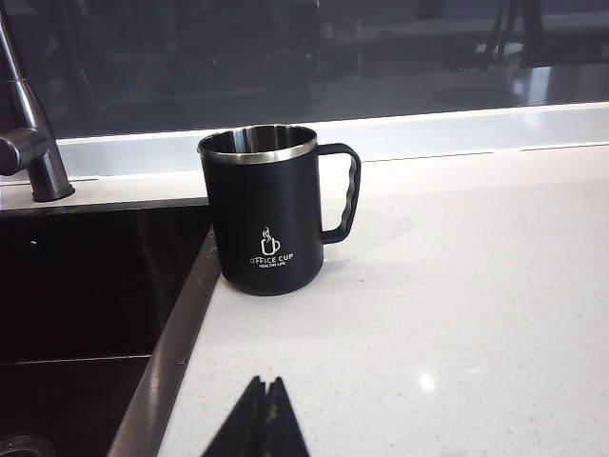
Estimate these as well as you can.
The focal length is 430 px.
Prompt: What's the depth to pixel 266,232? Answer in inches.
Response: 11.6in

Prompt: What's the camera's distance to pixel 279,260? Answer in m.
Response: 0.306m

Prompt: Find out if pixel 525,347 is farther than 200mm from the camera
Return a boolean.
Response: true

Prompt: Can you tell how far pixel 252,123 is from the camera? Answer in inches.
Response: 23.5in

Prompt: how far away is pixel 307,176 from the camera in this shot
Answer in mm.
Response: 298mm

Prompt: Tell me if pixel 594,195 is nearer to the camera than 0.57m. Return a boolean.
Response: true

